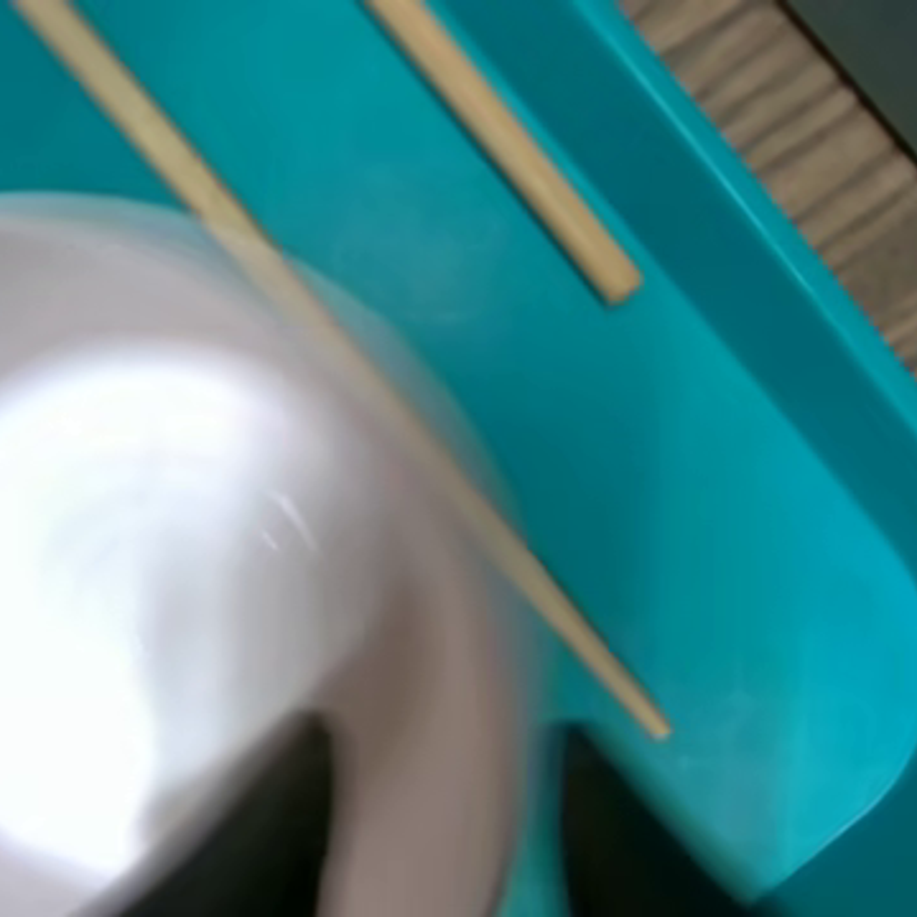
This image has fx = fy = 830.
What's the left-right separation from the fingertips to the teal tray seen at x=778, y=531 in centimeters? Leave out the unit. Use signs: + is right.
5.9
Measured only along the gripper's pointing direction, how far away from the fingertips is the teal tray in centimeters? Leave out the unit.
5.4
